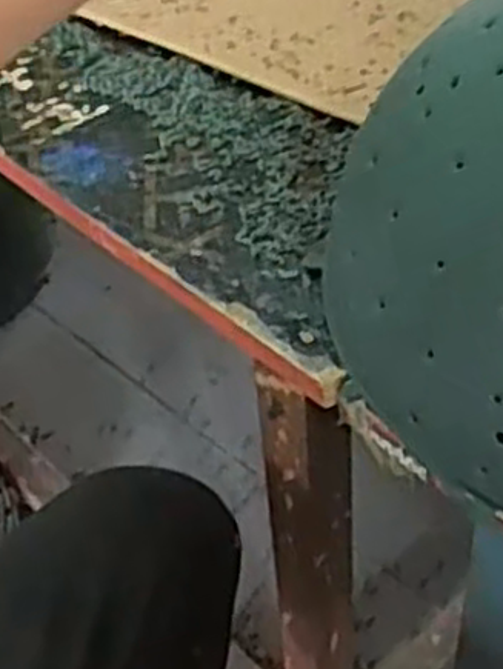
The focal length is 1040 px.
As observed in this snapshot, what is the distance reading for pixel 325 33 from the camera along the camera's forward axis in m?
0.655

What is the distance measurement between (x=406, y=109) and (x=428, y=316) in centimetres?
8.9

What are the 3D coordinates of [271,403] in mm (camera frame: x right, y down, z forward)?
(11, 38, 579)

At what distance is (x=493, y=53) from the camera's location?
1.289 feet

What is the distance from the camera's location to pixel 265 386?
57.0 cm

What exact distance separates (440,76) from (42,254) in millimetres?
1222

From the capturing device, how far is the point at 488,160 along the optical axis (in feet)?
1.230

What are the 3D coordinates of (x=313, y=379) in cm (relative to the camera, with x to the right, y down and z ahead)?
(2.8, 2.0, 46.5)

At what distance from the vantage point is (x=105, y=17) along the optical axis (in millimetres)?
697

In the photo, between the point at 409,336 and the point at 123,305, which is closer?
the point at 409,336

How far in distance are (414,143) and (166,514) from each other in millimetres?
265

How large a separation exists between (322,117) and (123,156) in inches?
4.57

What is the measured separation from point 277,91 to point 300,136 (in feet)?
0.158

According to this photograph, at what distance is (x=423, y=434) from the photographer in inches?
16.55

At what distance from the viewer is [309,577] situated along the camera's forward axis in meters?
0.686

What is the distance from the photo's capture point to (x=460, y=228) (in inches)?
14.94

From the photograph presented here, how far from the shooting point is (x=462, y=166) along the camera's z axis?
1.260ft

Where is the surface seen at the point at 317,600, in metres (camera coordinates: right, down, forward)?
(0.045, 0.177, 0.711)

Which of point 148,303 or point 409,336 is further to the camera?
point 148,303

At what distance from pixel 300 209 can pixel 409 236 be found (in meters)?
0.149
